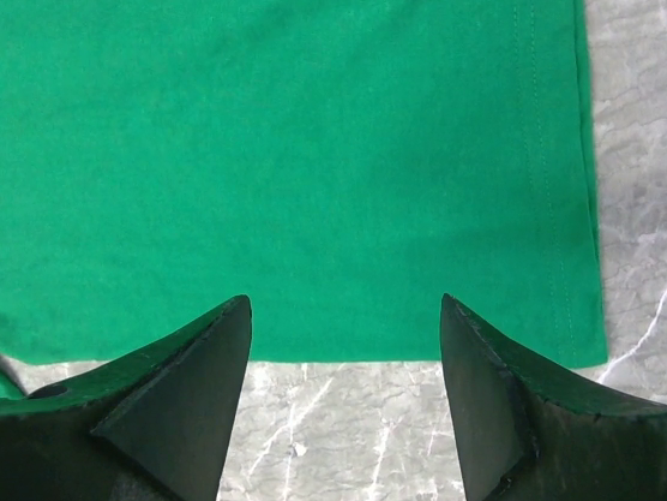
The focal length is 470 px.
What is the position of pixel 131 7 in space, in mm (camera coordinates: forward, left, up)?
(220, 93, 111)

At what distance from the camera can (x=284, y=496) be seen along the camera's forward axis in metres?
0.289

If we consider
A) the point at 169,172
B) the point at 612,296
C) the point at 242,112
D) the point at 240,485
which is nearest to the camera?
the point at 612,296

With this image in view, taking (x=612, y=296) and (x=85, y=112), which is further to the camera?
(x=85, y=112)

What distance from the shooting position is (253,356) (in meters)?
0.261

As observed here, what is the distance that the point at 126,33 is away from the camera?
0.225 meters

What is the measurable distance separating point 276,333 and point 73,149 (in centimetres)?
14.4

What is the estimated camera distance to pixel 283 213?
0.752 ft

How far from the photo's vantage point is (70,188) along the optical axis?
0.860ft

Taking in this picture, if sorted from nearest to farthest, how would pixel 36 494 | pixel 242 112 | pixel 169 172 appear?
pixel 36 494
pixel 242 112
pixel 169 172

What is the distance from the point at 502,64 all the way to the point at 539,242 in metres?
0.075

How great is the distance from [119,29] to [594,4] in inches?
8.07

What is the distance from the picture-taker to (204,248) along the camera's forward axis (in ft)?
0.816

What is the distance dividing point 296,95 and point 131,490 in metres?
0.171

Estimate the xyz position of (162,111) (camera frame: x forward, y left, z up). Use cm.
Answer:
(23.1, 8.2, 6.7)

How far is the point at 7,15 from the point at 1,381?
0.226 metres

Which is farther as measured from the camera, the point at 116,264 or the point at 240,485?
the point at 240,485

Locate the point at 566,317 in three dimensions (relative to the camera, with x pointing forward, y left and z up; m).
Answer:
(0.204, -0.104, -0.030)

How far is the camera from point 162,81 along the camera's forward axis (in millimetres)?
227

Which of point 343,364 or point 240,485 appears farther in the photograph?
point 240,485

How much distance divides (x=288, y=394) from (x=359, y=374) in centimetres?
4.5

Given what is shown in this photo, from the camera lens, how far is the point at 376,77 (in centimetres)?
19.7

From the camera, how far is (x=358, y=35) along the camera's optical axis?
0.638 feet
